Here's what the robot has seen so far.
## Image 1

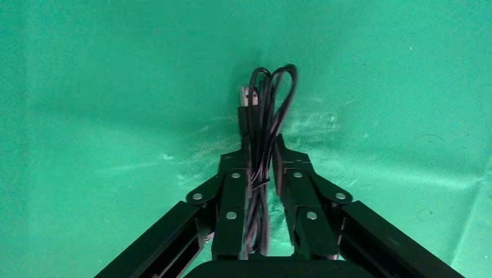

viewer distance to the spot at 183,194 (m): 0.172
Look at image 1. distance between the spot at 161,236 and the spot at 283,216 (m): 0.108
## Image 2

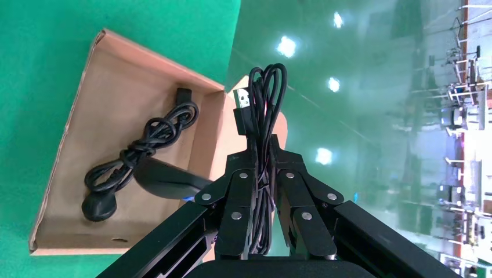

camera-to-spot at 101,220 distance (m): 0.310
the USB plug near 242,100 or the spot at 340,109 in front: USB plug near 242,100
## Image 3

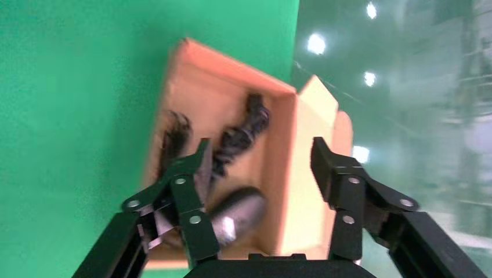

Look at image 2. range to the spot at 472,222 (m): 3.462
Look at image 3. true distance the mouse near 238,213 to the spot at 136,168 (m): 0.141
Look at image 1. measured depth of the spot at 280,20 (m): 0.156
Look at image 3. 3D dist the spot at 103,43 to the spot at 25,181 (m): 0.163
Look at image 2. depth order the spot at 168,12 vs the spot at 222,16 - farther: spot at 222,16
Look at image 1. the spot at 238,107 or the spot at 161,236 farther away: spot at 238,107
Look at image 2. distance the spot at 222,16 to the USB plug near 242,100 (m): 0.359
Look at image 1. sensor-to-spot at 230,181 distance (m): 0.109
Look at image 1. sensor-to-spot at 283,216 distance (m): 0.172
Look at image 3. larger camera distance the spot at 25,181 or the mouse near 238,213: mouse near 238,213
